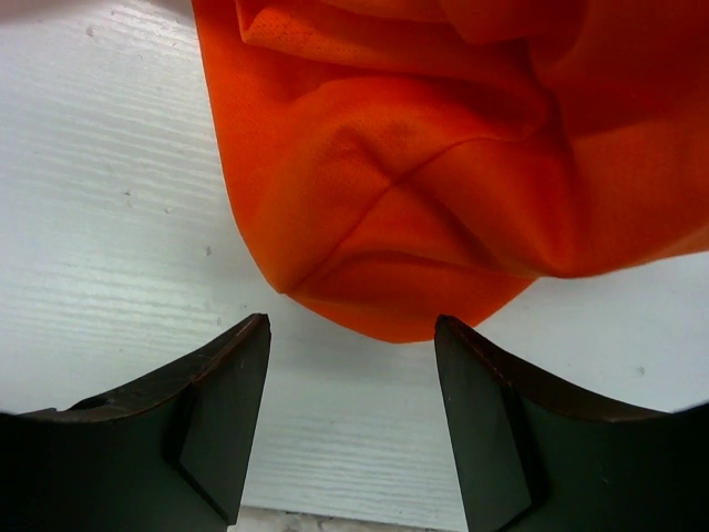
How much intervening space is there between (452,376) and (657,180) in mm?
68

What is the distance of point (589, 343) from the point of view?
7.36 inches

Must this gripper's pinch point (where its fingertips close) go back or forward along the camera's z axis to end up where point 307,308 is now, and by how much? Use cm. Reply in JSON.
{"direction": "forward", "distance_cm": 2.1}

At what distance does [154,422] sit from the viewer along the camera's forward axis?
66mm

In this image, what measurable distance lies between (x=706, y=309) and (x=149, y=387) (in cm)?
22.3

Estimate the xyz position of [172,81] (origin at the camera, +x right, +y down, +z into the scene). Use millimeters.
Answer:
(-62, -63, 150)

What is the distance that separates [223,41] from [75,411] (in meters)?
0.125

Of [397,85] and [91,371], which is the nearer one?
[397,85]

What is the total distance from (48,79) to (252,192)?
7.9cm

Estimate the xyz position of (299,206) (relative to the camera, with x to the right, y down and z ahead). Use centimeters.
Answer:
(-1.5, -1.7, 13.2)

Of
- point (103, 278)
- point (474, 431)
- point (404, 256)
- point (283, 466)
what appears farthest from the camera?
point (283, 466)

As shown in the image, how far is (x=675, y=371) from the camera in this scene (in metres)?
0.194

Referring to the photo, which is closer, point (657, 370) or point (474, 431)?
point (474, 431)

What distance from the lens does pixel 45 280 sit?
0.521 feet

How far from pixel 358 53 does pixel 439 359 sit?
0.309 feet

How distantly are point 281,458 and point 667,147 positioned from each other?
0.555 feet

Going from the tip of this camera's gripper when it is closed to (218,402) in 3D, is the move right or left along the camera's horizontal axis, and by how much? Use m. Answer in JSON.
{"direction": "left", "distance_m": 0.029}

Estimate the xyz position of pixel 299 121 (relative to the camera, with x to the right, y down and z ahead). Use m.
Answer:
(-0.016, -0.044, 0.134)

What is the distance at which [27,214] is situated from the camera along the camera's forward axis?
0.504 ft

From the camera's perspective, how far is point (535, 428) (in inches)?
2.54

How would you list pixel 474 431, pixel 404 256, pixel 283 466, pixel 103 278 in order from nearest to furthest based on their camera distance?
pixel 474 431
pixel 404 256
pixel 103 278
pixel 283 466

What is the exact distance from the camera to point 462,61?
106 millimetres

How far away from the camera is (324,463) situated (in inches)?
7.27

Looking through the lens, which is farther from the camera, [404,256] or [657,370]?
[657,370]

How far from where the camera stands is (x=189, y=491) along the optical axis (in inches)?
3.13

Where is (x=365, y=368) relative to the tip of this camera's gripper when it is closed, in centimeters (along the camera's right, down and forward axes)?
(0.6, 2.2, 2.9)

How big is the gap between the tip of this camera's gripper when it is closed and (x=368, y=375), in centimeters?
3.9
